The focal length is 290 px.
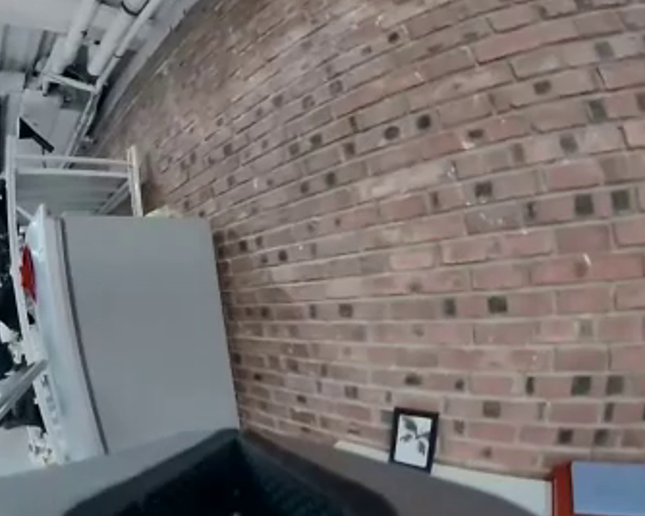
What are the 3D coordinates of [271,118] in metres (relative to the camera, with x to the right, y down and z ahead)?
(-0.142, -0.431, 0.859)

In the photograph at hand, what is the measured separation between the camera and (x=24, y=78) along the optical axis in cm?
103.0

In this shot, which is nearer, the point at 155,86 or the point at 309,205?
the point at 309,205

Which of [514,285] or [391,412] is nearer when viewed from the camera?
[514,285]

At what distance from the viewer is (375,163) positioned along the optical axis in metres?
0.71

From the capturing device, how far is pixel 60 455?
2.215ft

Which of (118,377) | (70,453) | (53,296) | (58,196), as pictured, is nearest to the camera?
(53,296)

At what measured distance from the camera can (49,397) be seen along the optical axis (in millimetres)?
706

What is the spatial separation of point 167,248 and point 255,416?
0.69 metres

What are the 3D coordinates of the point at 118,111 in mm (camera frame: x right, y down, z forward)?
(-1160, -929, 1397)

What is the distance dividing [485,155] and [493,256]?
0.20 meters

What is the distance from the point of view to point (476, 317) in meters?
0.62

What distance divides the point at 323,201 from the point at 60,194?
130.2cm

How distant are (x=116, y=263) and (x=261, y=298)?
45.9 cm

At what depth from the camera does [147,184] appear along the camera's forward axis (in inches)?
49.46

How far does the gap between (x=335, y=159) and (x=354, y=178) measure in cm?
7.8

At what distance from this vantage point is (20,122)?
1057 millimetres

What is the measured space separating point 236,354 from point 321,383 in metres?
0.36

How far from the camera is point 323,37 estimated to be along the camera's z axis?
74.6 centimetres

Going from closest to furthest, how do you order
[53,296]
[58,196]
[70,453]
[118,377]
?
1. [53,296]
2. [118,377]
3. [70,453]
4. [58,196]

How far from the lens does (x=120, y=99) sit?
138.3cm

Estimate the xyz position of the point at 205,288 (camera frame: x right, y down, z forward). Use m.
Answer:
(-0.374, 0.097, 0.885)
